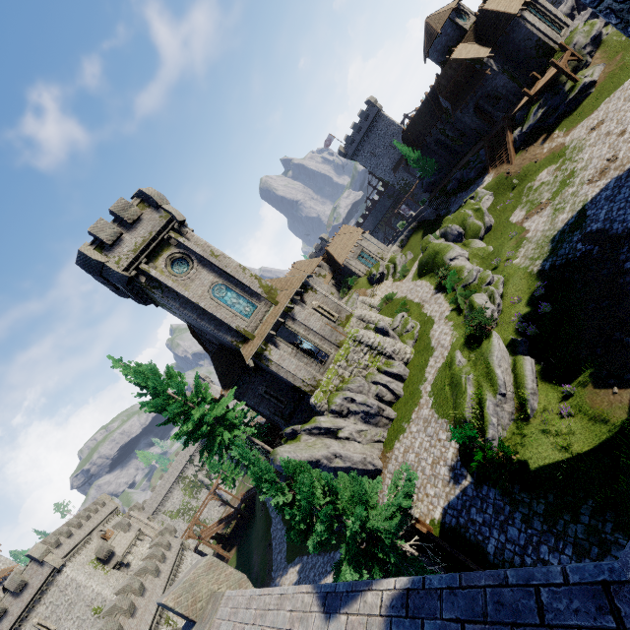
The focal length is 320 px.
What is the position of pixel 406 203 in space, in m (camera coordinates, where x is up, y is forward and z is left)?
(25.01, 70.50, -20.38)

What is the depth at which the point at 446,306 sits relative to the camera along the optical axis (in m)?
25.5

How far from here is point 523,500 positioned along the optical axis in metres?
12.5

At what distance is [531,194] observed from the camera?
28.8m

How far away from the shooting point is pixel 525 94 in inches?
1264

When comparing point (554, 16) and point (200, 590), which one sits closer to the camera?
point (200, 590)

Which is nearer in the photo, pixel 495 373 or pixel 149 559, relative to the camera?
pixel 495 373

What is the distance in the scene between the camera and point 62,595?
3872cm

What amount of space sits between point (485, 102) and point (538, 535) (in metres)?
52.6

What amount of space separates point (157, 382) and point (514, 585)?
868 inches

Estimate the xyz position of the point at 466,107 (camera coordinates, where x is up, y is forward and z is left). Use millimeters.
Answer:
(25202, 38312, -18378)

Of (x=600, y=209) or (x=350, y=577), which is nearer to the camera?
(x=350, y=577)

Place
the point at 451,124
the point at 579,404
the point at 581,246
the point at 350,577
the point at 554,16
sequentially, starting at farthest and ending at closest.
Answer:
1. the point at 451,124
2. the point at 554,16
3. the point at 581,246
4. the point at 579,404
5. the point at 350,577

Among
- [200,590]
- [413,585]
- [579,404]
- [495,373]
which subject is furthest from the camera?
[495,373]

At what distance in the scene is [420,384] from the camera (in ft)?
71.7

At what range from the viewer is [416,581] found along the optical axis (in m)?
2.79

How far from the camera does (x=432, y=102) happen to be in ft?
142

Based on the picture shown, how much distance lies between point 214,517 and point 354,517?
77.9 m

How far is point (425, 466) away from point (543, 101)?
120 feet

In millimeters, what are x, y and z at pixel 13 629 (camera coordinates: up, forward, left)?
(-36724, 36781, 35230)

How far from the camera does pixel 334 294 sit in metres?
49.6

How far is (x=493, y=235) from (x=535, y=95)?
50.7 ft

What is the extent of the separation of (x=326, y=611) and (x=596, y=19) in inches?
1949
